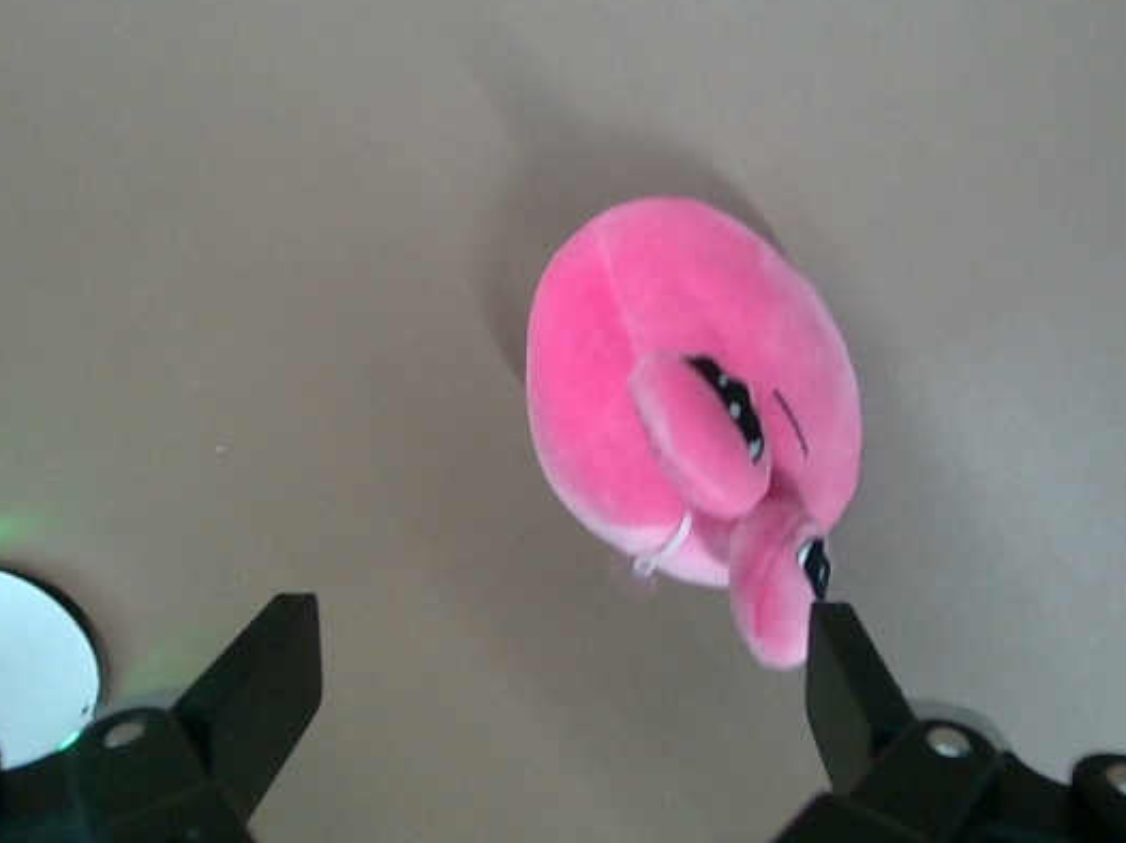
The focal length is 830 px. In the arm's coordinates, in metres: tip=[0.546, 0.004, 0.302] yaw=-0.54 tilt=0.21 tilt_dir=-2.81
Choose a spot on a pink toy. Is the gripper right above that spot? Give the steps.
Pink toy: pixel (692, 388)
Going straight down, the gripper lands at: (633, 435)
Gap right in the picture ≈ 0.019 m
Gap up in the picture ≈ 0.016 m
Picture right, in the arm's axes = (cos(yaw), sin(yaw)) = (cos(-0.54), sin(-0.54)) = (0.858, -0.514)
Picture up, in the arm's axes = (-sin(yaw), cos(yaw)) = (0.514, 0.858)
Move = gap right * picture right + gap up * picture up = 0.019 * (0.858, -0.514) + 0.016 * (0.514, 0.858) = (0.025, 0.004) m
New position = tip + move = (0.546, 0.004) + (0.025, 0.004) = (0.571, 0.008) m
Distance to move = sqrt(0.025^2 + 0.004^2) = 0.025 m
Lined up (within 0.02 m)? 0.025 >= 0.02, so no
